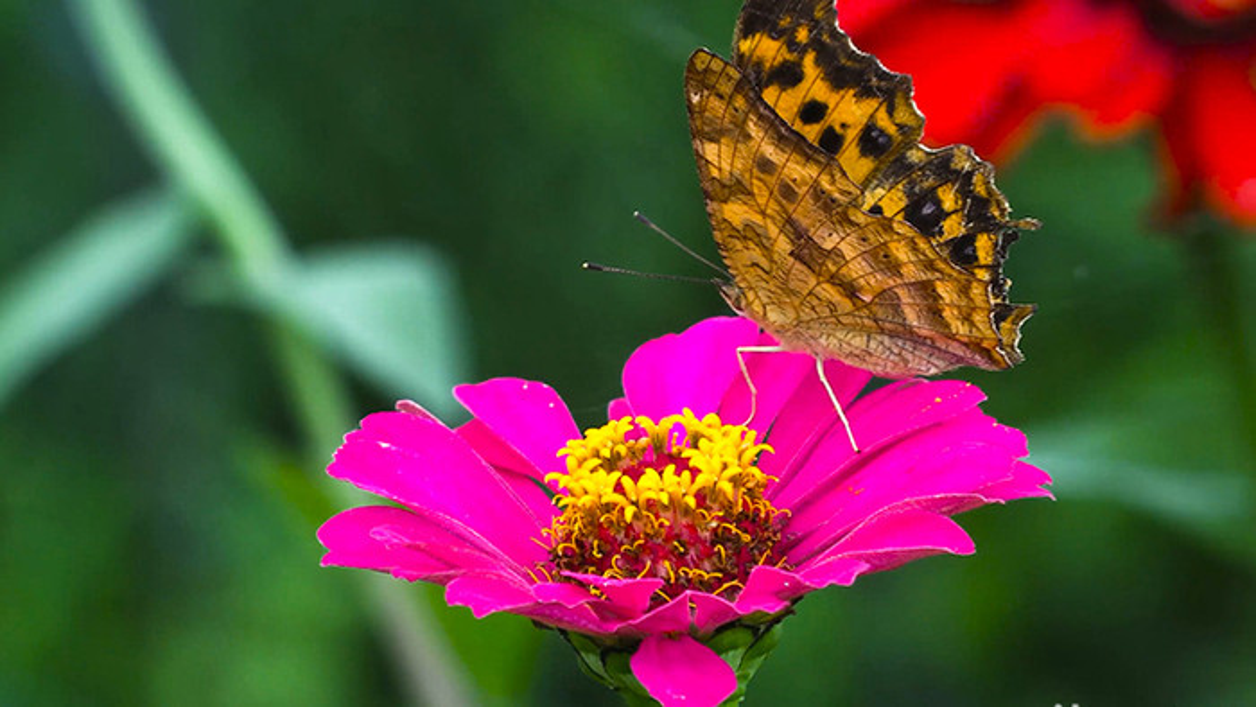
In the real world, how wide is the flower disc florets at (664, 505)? Roughly 1.9 cm
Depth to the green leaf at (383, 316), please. Roughly 21.9 cm
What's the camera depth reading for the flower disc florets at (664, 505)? Roughly 18.3 cm
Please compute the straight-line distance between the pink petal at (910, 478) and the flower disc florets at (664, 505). Roughly 2.3 cm
